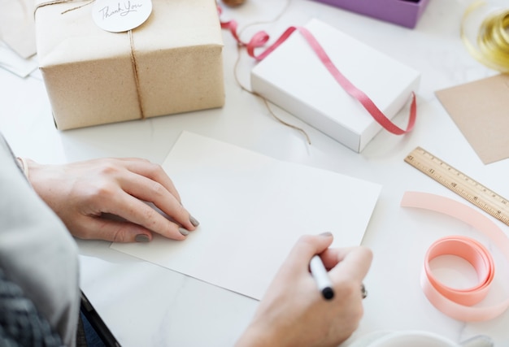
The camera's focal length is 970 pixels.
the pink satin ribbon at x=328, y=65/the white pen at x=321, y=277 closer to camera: The white pen
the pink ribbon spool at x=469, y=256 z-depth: 0.755 m
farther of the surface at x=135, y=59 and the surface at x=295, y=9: The surface at x=295, y=9
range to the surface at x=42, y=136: 0.853 m
